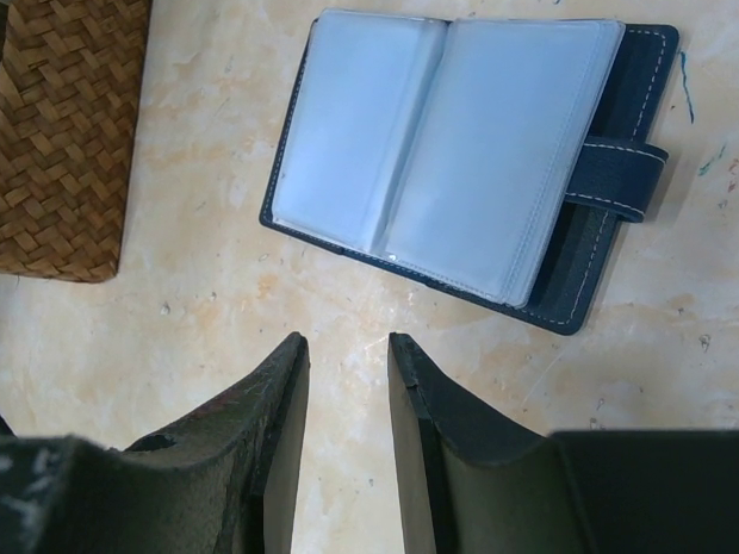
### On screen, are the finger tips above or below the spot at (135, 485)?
above

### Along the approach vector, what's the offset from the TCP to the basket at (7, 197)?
0.13 m

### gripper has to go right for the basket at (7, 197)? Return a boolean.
false

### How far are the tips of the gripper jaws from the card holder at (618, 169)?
0.10 m

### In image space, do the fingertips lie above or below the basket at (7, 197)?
below

